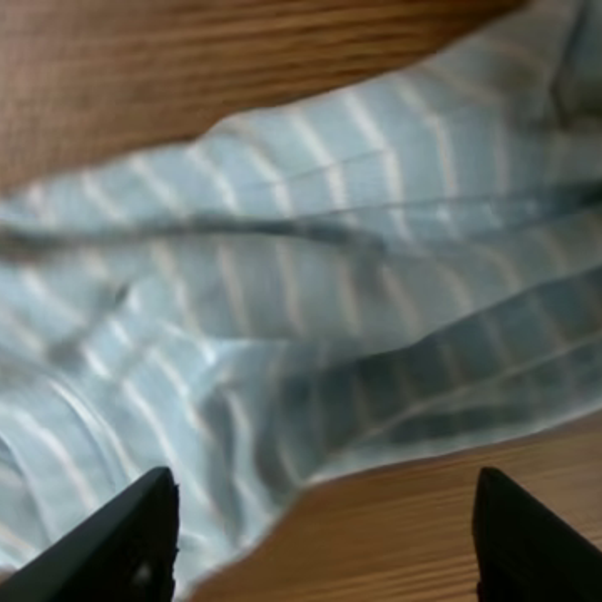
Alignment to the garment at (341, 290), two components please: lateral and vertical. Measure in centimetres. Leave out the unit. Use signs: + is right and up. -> 0.3, 2.3
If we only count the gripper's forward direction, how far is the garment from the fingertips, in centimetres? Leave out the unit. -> 3.6
